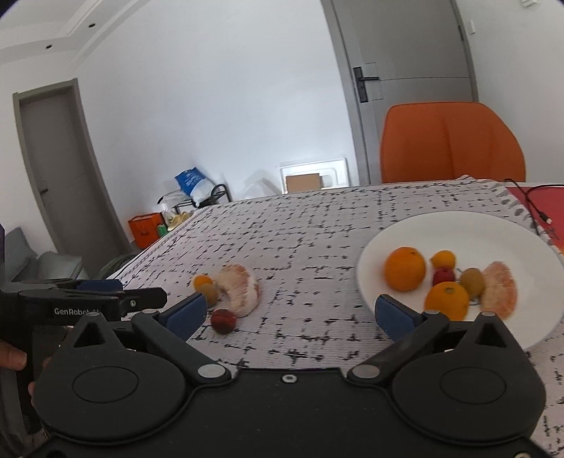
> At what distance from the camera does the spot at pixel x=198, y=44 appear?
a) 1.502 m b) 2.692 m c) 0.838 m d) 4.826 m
a
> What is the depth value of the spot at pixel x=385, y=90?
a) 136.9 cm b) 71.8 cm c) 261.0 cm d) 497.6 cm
a
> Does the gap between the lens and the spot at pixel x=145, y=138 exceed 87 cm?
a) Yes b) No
a
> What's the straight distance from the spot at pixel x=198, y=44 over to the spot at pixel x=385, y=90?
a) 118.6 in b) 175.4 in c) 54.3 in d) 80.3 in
c
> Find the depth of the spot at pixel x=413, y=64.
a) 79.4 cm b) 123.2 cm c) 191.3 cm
b
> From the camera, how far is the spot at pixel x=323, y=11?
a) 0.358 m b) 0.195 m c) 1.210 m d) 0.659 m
c
